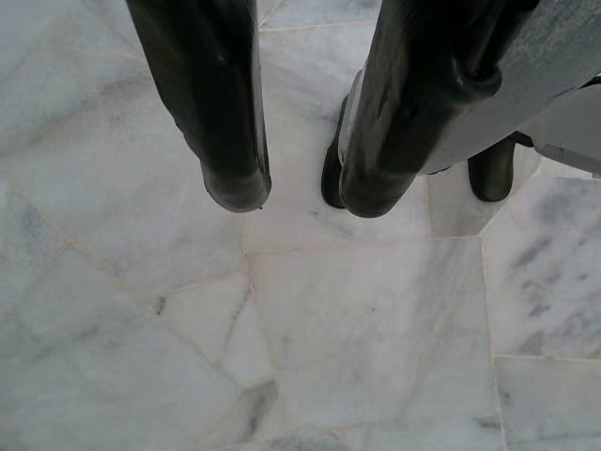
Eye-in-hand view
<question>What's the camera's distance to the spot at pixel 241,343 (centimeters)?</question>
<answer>It's about 64.4 centimeters away.</answer>
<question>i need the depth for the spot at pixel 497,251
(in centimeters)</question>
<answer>62.9 centimeters or so.</answer>
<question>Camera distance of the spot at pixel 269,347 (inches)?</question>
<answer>Roughly 25.4 inches.</answer>
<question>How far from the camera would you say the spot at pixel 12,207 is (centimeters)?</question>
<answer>62.1 centimeters, roughly.</answer>
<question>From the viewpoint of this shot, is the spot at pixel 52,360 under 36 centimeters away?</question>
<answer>no</answer>
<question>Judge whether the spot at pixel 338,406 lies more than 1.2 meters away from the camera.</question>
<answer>no</answer>
